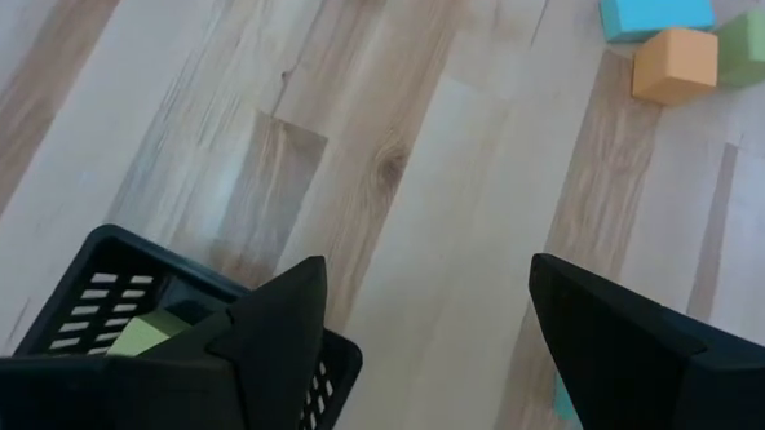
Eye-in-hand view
Robot, how far forward along the tool axis is the black slotted bin @ <115, 287> from your fingertips?
(a) 53mm
(b) 11mm
(c) 32mm
(d) 19mm
(a) 53mm
L/R offset to the black slotted bin @ <115, 287> from the tips?
(a) 125mm to the right
(b) 125mm to the left
(b) 125mm to the left
